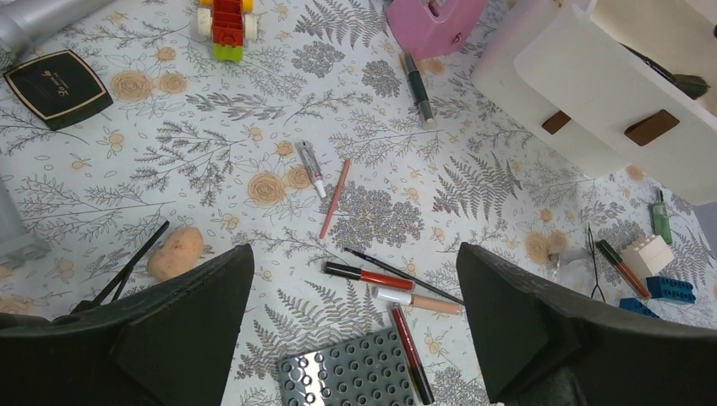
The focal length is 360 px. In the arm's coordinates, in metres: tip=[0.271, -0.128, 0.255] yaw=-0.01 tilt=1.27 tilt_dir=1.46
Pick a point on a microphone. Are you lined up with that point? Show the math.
Microphone: at (33, 19)
Spot straight below the gripper: (279, 311)
Gap right in the picture ≈ -0.262 m
Gap up in the picture ≈ 0.259 m
Picture right, in the arm's axes = (cos(yaw), sin(yaw)) = (cos(-0.01), sin(-0.01)) = (1.000, -0.010)
Picture up, in the arm's axes = (-sin(yaw), cos(yaw)) = (0.010, 1.000)
Move = gap right * picture right + gap up * picture up = -0.262 * (1.000, -0.010) + 0.259 * (0.010, 1.000) = (-0.259, 0.262) m
Target = tip + move = (0.271, -0.128) + (-0.259, 0.262) = (0.012, 0.134) m
Distance to move = sqrt((-0.259)^2 + 0.262^2) = 0.368 m
Lined up (within 0.02 m)? 0.368 >= 0.02, so no
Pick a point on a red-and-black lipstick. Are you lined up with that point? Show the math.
Red-and-black lipstick: at (339, 270)
Spot straight below the gripper: (279, 311)
Gap right in the picture ≈ 0.058 m
Gap up in the picture ≈ 0.043 m
Picture right, in the arm's axes = (cos(yaw), sin(yaw)) = (cos(-0.01), sin(-0.01)) = (1.000, -0.010)
Picture up, in the arm's axes = (-sin(yaw), cos(yaw)) = (0.010, 1.000)
Move = gap right * picture right + gap up * picture up = 0.058 * (1.000, -0.010) + 0.043 * (0.010, 1.000) = (0.058, 0.042) m
Target = tip + move = (0.271, -0.128) + (0.058, 0.042) = (0.329, -0.086) m
Distance to move = sqrt(0.058^2 + 0.042^2) = 0.072 m
Lined up (within 0.02 m)? 0.072 >= 0.02, so no
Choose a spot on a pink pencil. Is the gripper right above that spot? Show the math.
Pink pencil: at (347, 164)
Spot straight below the gripper: (279, 311)
Gap right in the picture ≈ 0.065 m
Gap up in the picture ≈ 0.173 m
Picture right, in the arm's axes = (cos(yaw), sin(yaw)) = (cos(-0.01), sin(-0.01)) = (1.000, -0.010)
Picture up, in the arm's axes = (-sin(yaw), cos(yaw)) = (0.010, 1.000)
Move = gap right * picture right + gap up * picture up = 0.065 * (1.000, -0.010) + 0.173 * (0.010, 1.000) = (0.067, 0.172) m
Target = tip + move = (0.271, -0.128) + (0.067, 0.172) = (0.338, 0.044) m
Distance to move = sqrt(0.067^2 + 0.172^2) = 0.185 m
Lined up (within 0.02 m)? 0.185 >= 0.02, so no
